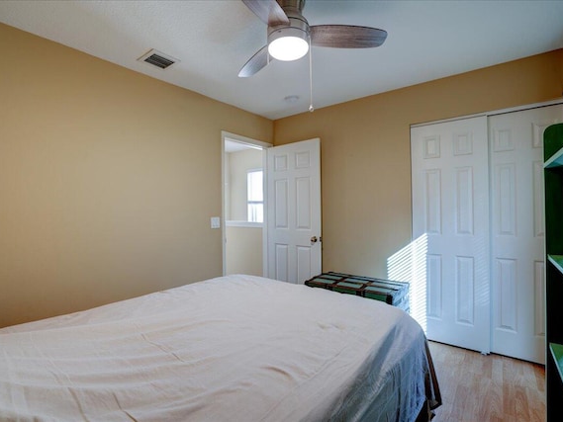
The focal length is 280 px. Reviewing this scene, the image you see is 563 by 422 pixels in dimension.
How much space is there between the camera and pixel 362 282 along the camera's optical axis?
270 centimetres

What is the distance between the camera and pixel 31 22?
173 cm

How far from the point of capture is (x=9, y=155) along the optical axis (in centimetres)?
173

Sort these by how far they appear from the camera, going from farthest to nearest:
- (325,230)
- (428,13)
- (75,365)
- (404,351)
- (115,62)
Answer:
(325,230) > (115,62) > (428,13) > (404,351) > (75,365)

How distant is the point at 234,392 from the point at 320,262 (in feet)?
8.41

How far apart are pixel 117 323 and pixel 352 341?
107 cm

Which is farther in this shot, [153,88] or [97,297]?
[153,88]

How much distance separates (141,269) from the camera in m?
2.42

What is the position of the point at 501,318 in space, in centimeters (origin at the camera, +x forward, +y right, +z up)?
(254, 188, -93)

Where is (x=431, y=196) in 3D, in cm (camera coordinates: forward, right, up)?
(282, 144, 14)

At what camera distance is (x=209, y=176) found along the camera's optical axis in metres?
3.03

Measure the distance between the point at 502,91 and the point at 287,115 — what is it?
2.19m

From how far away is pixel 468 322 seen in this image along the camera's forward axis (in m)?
2.66

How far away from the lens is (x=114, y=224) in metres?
2.25

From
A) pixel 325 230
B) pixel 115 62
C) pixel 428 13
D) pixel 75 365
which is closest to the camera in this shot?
pixel 75 365

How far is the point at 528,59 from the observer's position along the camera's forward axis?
7.90 feet

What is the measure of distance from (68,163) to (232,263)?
120 inches

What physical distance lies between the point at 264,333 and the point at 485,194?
2378 millimetres

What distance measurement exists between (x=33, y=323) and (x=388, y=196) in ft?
9.76

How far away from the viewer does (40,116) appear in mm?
1862

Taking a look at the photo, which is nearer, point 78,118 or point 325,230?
point 78,118

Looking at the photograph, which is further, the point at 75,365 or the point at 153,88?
the point at 153,88

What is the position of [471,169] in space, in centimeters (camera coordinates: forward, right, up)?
(263, 169, 37)
